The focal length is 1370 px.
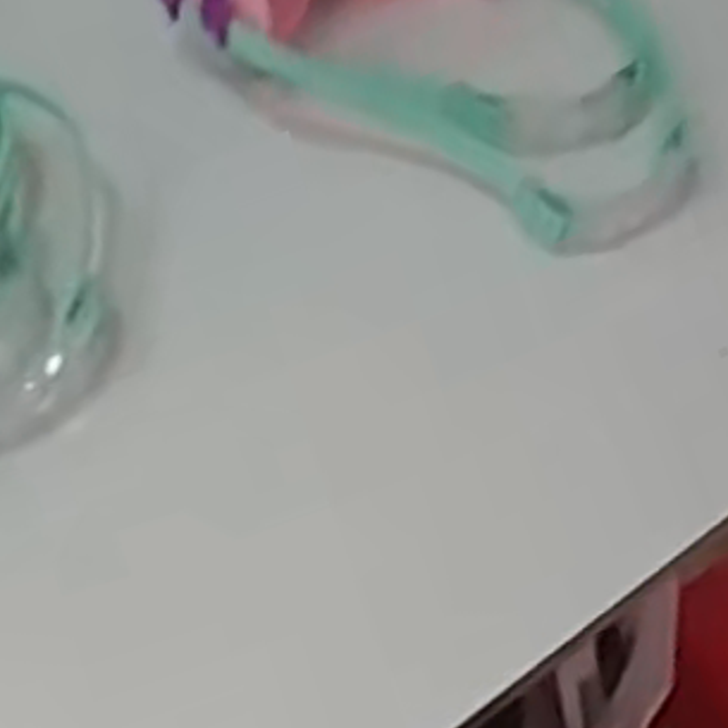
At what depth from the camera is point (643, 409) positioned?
103.9 centimetres

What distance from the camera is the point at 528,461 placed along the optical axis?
100.7 cm

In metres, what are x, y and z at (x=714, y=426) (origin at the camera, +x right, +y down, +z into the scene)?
(0.268, 0.048, 1.051)

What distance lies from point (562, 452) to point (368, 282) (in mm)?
190

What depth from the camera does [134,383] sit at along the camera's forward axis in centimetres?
99.3

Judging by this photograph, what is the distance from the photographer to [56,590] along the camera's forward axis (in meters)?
0.959

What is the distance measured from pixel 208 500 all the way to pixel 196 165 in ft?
0.773

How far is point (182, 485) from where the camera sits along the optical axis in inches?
38.98

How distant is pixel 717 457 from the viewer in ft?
3.445

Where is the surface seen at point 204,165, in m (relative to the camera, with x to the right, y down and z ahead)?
(-0.111, -0.136, 0.969)

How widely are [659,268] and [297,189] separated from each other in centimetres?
27.2

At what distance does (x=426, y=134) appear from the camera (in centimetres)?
53.1

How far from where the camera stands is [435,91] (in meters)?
0.543

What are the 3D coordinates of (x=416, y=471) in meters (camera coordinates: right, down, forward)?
(0.038, 0.079, 1.002)

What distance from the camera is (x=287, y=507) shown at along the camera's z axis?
0.992 meters

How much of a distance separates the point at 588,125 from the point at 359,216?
1.453ft

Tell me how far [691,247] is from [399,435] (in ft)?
0.834

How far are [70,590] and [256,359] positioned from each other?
0.213 metres
